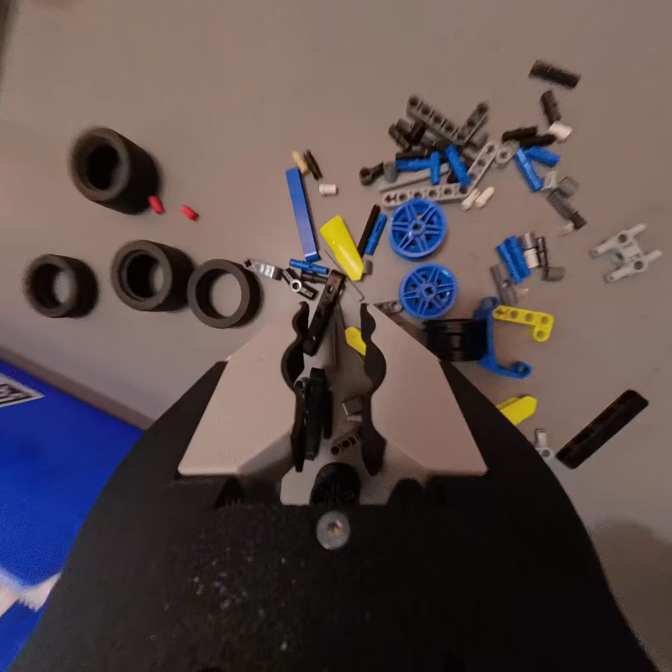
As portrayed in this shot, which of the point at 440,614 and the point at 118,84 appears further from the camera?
the point at 118,84

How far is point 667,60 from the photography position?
142 mm

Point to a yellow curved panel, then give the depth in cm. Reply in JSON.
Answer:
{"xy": [342, 247], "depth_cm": 16.6}

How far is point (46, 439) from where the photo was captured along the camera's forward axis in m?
0.161

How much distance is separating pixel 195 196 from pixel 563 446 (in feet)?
0.902

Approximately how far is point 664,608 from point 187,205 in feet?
1.259

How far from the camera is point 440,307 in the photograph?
6.16 inches

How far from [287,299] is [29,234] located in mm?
196

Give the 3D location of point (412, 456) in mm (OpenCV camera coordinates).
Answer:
(18, 28, 66)

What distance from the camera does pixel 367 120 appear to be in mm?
165

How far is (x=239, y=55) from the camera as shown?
0.562 ft

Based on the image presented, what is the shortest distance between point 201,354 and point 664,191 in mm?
283

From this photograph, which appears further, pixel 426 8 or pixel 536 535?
pixel 426 8

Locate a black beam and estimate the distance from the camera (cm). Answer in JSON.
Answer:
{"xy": [324, 313], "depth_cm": 17.0}

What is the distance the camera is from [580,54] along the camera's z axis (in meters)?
0.147

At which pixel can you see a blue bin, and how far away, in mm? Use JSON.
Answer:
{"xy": [54, 454], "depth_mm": 153}

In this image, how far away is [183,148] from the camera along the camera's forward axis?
0.596 feet

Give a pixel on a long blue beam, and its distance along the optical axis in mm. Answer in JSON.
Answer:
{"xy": [301, 214], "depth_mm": 168}

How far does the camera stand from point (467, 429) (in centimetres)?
7.3

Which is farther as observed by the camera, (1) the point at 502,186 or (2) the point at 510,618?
(1) the point at 502,186

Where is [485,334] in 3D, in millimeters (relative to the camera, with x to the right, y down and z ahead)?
(77, -1, 146)
